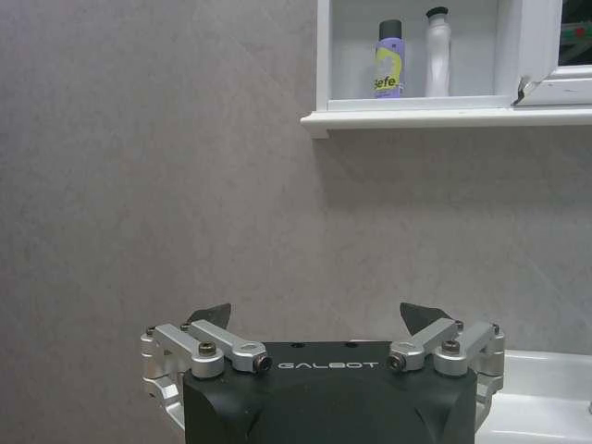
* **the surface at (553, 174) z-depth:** 59 cm
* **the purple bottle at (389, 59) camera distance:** 54 cm
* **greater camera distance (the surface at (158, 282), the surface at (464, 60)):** The surface at (158, 282)
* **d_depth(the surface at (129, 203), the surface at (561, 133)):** 15 cm
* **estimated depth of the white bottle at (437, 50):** 55 cm
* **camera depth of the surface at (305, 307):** 68 cm
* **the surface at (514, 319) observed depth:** 62 cm
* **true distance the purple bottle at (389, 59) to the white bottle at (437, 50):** 8 cm
